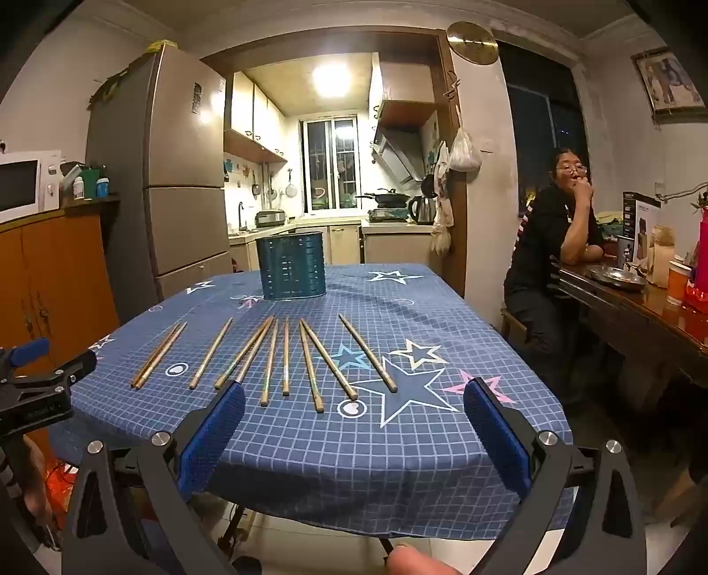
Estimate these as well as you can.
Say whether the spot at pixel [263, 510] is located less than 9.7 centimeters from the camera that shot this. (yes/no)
No
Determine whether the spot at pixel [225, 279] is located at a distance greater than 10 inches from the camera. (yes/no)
Yes
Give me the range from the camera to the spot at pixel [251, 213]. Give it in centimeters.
301.0 centimeters
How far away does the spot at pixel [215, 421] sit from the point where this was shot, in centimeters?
8.3 centimeters
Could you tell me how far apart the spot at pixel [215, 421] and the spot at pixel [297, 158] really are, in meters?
3.775 meters
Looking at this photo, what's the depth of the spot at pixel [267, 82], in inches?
76.3 inches
